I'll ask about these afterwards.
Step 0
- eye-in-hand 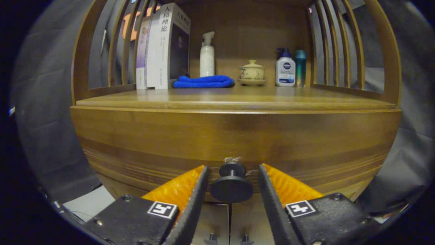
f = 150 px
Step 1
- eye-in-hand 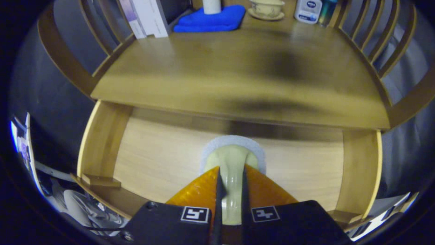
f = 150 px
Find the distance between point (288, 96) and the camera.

0.164 meters

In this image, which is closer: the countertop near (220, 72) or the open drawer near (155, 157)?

the countertop

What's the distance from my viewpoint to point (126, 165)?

0.275 meters

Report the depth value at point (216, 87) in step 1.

0.182 meters

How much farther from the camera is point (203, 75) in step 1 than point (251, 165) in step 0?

0.046 meters

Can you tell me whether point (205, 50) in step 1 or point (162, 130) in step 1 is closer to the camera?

point (205, 50) in step 1

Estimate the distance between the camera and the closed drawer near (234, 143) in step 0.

0.142 meters

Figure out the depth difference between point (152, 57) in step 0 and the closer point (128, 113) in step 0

0.160 meters

